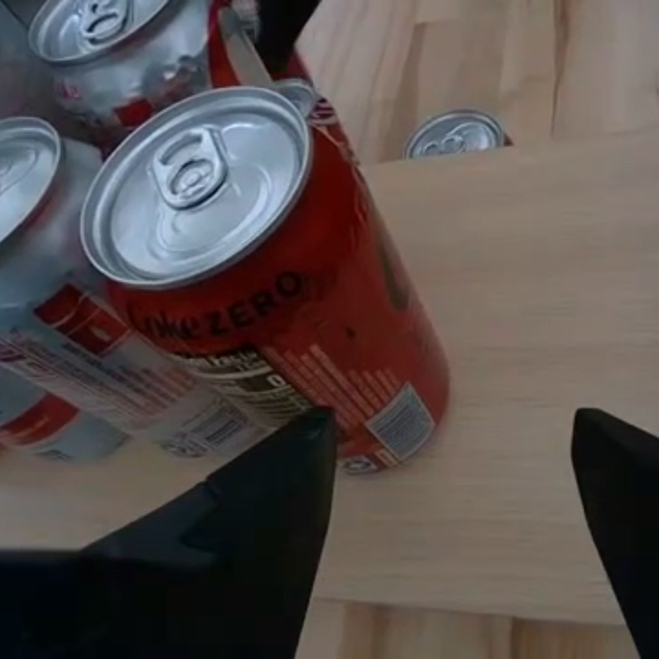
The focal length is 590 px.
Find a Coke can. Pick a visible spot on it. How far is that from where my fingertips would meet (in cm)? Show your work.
Where the fingertips would meet: at (460, 438), depth ≈ 11.0 cm
Coke can: at (240, 246), depth ≈ 11.0 cm
Ahead = object depth - fingertip depth = 11.0 - 11.0 = 0.0 cm
Right of the fingertips ≈ -4.1 cm
Down from the fingertips ≈ -3.5 cm
Straight-line distance = √(ahead² + right² + down²) = √(0.0² + (-4.1)² + (-3.5)²) = 5.4 cm
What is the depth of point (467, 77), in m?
0.520
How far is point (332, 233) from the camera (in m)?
0.122
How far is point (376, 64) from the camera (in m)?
0.563
